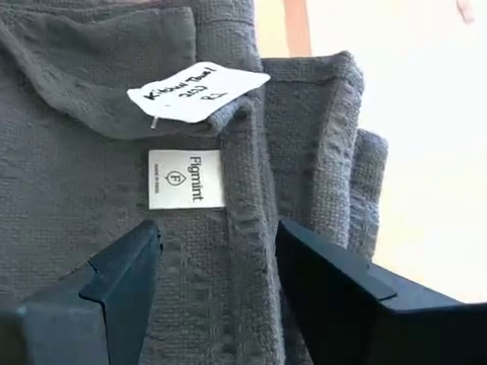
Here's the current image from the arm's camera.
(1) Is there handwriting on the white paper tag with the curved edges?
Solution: Yes, there is.
(2) In the real world, how wide is the sewn label at column 188, row 179 in centimetres?
Solution: 3.4 cm.
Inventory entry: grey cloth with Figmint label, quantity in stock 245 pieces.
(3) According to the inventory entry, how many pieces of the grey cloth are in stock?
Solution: The entry lists 245 pieces in stock.
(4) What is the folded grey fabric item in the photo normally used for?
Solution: It is a towel, normally used for drying dishes or hands.
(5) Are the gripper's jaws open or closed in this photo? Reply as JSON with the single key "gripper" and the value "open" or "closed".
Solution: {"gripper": "open"}
